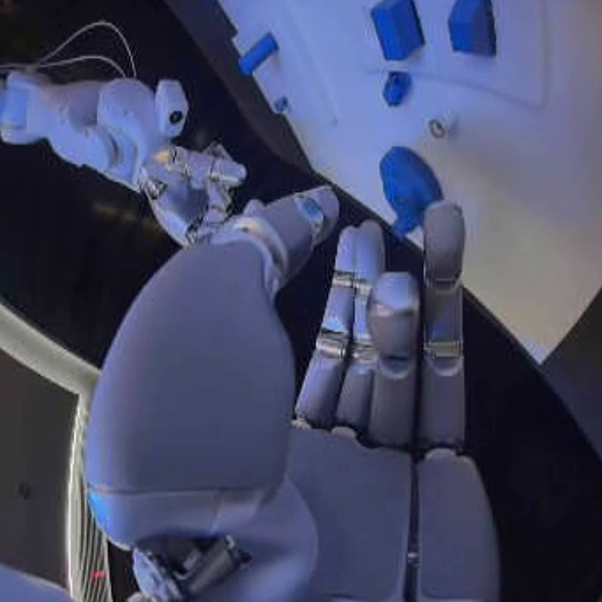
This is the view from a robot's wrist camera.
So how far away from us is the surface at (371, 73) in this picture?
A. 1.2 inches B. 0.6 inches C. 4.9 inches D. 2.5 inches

C

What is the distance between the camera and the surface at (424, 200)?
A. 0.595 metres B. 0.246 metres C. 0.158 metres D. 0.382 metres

C

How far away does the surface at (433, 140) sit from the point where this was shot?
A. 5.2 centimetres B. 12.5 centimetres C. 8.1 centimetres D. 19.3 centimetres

B

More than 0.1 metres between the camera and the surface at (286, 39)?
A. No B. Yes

B

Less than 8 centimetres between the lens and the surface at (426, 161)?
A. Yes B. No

B

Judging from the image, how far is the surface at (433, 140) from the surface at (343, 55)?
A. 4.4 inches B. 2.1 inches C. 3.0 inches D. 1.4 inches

C

